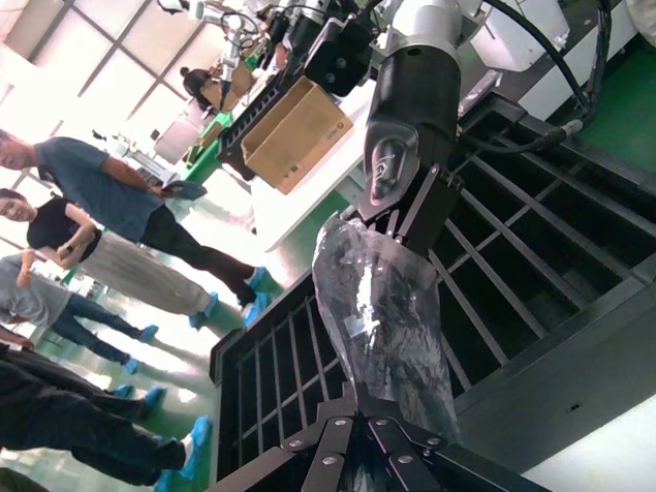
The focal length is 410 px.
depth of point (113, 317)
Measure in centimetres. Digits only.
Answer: 341.0
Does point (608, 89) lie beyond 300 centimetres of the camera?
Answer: no
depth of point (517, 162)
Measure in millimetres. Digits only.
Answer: 484
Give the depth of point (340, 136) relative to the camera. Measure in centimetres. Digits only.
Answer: 118.9
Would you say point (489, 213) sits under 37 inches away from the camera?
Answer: yes
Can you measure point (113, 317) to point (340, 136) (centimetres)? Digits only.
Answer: 304.2
